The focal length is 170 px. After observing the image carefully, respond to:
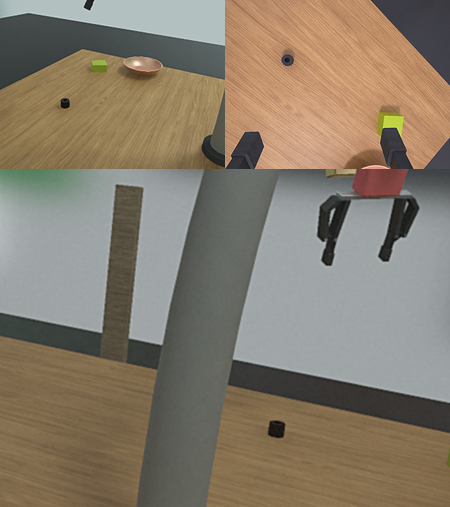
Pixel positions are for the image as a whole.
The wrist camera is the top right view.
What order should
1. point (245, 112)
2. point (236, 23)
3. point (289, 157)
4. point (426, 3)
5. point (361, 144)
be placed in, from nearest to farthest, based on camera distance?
point (236, 23) → point (245, 112) → point (289, 157) → point (361, 144) → point (426, 3)

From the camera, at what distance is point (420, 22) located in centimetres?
136.6

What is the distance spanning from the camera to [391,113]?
427 millimetres

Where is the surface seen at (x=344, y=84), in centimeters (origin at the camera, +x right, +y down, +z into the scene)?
(1.6, 0.1, 40.3)

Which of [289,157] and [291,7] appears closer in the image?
[291,7]

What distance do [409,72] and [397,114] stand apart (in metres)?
0.111

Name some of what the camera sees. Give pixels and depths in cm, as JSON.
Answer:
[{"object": "block", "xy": [390, 122], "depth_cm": 40.2}, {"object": "gear", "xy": [284, 59], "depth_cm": 35.6}]

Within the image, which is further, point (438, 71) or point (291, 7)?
point (438, 71)

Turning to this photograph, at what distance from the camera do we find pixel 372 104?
16.57 inches

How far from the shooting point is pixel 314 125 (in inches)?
15.81

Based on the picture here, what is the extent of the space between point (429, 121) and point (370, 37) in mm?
277

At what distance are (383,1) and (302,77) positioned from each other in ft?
3.897

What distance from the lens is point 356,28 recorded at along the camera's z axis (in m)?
0.393

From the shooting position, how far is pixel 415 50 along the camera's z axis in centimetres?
42.5

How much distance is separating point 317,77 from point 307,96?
48 millimetres

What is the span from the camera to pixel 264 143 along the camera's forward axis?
0.386 meters

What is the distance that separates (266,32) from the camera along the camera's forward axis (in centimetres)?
36.1

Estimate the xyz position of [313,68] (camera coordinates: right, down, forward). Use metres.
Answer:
(-0.055, -0.038, 0.386)
